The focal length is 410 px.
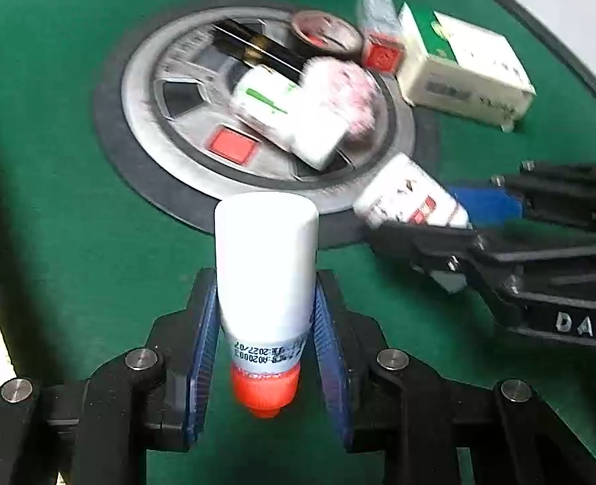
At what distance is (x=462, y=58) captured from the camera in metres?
0.247

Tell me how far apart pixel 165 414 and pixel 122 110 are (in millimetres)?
195

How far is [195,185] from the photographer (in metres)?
0.202

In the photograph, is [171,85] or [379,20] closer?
[171,85]

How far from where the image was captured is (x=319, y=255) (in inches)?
7.95

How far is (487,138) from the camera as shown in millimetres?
280

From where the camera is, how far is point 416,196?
0.557ft

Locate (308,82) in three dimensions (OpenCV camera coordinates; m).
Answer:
(0.007, -0.089, 0.220)

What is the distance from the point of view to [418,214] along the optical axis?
6.63 inches

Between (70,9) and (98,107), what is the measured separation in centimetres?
12.6

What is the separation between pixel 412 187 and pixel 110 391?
0.464ft

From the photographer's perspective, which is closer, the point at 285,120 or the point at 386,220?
the point at 386,220

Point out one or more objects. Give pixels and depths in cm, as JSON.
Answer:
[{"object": "green table", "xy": [54, 163], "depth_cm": 18.7}, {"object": "orange cap", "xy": [265, 390], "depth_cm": 11.6}]

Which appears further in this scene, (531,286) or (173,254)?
(173,254)

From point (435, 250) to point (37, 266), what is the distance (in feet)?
0.555

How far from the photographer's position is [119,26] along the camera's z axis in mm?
250

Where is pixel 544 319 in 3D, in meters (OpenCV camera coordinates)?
(0.072, 0.025, 0.104)

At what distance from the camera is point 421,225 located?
0.161m
